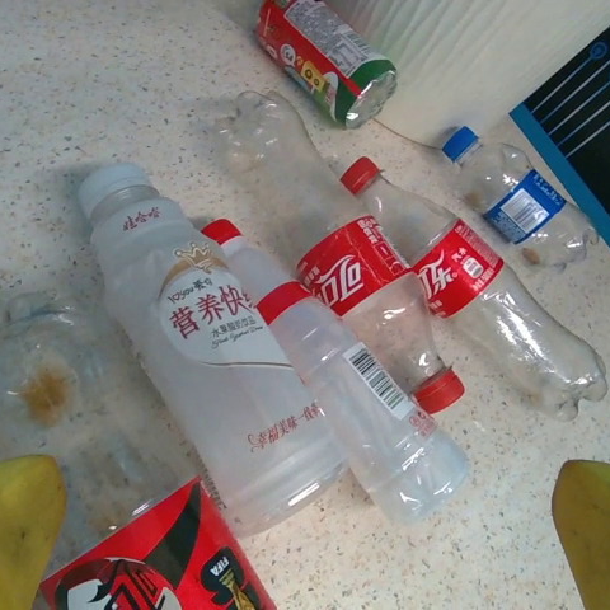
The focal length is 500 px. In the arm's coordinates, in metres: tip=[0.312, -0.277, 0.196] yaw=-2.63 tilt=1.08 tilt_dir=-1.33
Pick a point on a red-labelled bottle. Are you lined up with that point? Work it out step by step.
Red-labelled bottle: pixel (149, 567)
Going straight down, the gripper lands at: (173, 539)
Offset right in the picture: about -0.007 m
Offset up in the picture: about -0.009 m
Picture right, in the arm's axes = (cos(yaw), sin(yaw)) = (cos(-2.63), sin(-2.63)) = (-0.872, -0.490)
Picture up, in the arm's axes = (-sin(yaw), cos(yaw)) = (0.490, -0.872)
Move = offset right * picture right + offset up * picture up = -0.007 * (-0.872, -0.490) + (-0.009) * (0.490, -0.872) = (0.002, 0.011) m
Goal = tip + move = (0.312, -0.277) + (0.002, 0.011) = (0.314, -0.266) m
Length of the move = sqrt(0.002^2 + 0.011^2) = 0.011 m
Lined up (within 0.02 m)? 0.011 < 0.02, so yes
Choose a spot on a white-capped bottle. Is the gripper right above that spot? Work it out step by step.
White-capped bottle: pixel (198, 367)
Going straight down, the gripper lands at: (173, 539)
Offset right in the picture: about 0.004 m
Offset up in the picture: about 0.072 m
Picture right, in the arm's axes = (cos(yaw), sin(yaw)) = (cos(-2.63), sin(-2.63)) = (-0.872, -0.490)
Picture up, in the arm's axes = (-sin(yaw), cos(yaw)) = (0.490, -0.872)
Move = offset right * picture right + offset up * picture up = 0.004 * (-0.872, -0.490) + 0.072 * (0.490, -0.872) = (0.032, -0.065) m
Goal = tip + move = (0.312, -0.277) + (0.032, -0.065) = (0.344, -0.342) m
Length of the move = sqrt(0.032^2 + (-0.065)^2) = 0.072 m
Lined up (within 0.02 m)? 0.072 >= 0.02, so no
